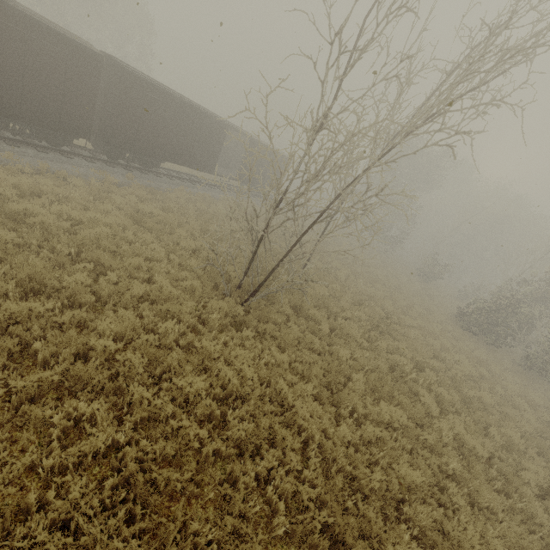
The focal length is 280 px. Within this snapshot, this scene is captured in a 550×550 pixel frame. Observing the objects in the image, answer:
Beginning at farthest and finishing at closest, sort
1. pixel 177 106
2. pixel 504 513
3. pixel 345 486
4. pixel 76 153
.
pixel 177 106
pixel 76 153
pixel 504 513
pixel 345 486

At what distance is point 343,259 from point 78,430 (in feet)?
68.5

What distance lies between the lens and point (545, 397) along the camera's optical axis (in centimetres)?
1336

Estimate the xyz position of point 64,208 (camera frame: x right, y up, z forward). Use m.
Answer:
(-6.98, 2.21, 9.13)

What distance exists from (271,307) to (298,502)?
19.7ft

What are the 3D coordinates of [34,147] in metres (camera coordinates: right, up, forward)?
(-10.90, 5.79, 12.48)

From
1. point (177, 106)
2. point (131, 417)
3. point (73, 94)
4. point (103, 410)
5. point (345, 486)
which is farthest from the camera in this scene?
point (177, 106)

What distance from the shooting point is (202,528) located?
3799 mm

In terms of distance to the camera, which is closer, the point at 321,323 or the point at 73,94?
the point at 321,323

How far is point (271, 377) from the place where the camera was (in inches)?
271

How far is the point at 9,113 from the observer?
10.7 metres

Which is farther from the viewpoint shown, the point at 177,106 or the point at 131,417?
the point at 177,106

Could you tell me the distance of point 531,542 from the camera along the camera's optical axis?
604 cm

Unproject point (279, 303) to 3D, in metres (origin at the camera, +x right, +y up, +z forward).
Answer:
(0.18, -1.11, 10.56)

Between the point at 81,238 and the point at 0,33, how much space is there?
840 centimetres

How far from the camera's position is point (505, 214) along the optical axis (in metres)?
35.0

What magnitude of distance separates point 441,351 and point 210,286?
11737mm

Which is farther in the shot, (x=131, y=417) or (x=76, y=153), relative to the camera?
(x=76, y=153)

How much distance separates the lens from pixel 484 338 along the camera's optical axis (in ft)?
61.8

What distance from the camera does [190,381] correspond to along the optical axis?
5309mm
